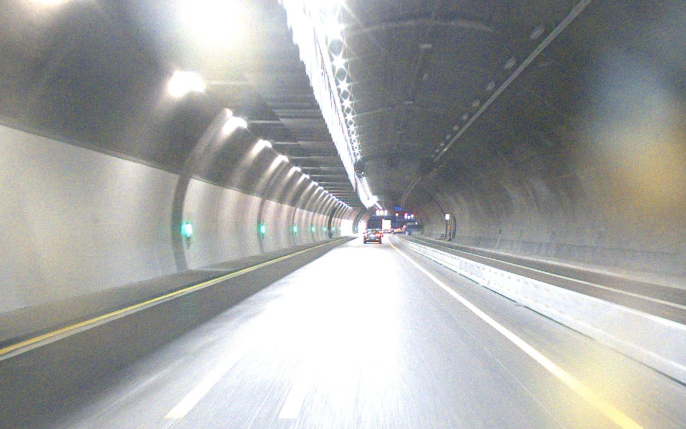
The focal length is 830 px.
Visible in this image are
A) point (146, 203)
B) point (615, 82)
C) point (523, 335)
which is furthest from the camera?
point (615, 82)

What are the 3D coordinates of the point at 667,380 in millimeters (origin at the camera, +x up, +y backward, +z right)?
(-1640, -8413, 3363)

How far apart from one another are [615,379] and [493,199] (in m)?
60.3

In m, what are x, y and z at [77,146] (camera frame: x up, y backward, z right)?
(1.32, -17.30, -5.42)

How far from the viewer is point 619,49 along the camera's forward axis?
24.0m

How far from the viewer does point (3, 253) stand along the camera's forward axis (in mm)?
14528

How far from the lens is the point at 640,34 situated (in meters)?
22.2

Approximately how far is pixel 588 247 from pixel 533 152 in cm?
655

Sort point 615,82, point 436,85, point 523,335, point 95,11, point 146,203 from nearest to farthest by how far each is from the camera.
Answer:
point 523,335 < point 95,11 < point 146,203 < point 615,82 < point 436,85

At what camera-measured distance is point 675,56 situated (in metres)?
21.9

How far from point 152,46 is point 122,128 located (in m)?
2.55

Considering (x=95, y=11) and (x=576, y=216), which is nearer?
(x=95, y=11)

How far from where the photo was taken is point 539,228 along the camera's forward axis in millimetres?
51353

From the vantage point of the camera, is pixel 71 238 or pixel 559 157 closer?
pixel 71 238

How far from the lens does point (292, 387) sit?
8203 millimetres

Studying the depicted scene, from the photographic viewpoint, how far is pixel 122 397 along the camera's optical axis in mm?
7735

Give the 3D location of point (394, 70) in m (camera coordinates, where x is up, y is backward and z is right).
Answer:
(5.91, -35.74, 2.24)

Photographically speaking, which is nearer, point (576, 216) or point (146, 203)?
point (146, 203)

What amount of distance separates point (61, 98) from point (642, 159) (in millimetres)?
21458

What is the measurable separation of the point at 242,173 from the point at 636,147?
16.7 m

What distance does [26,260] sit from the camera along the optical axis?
608 inches

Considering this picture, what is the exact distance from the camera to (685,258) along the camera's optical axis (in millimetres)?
26859

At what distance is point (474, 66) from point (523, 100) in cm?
369
